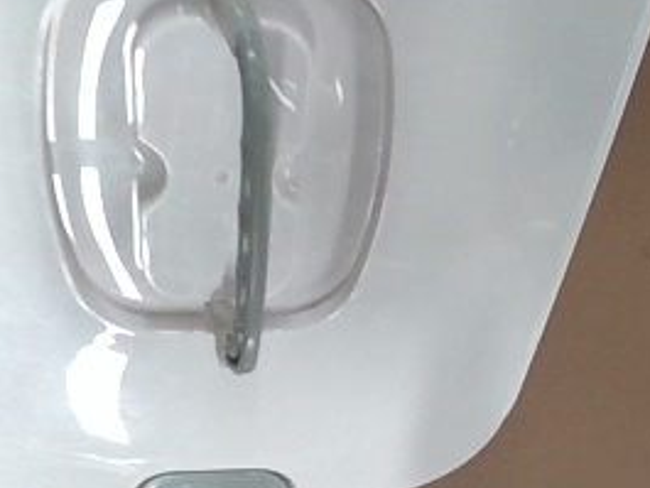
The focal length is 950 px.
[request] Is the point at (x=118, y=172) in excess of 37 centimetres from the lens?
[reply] no
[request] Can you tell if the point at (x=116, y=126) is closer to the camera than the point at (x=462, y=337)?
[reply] yes
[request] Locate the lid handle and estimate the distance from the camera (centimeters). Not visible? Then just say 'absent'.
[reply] (x=253, y=150), 25.1 centimetres
